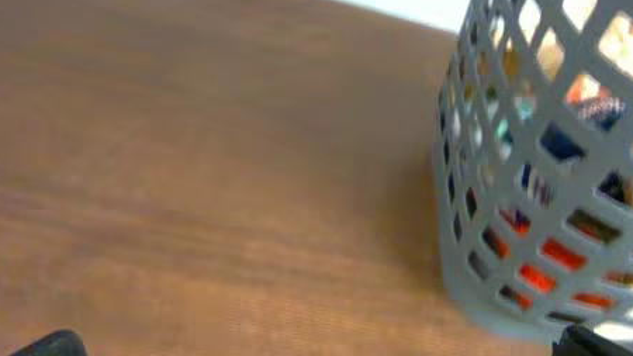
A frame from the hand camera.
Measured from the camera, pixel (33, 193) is 28.6 cm away.
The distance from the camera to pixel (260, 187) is 32.8 cm.
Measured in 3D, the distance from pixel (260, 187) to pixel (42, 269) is 14.1 cm.
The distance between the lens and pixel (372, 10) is 57.6 cm.
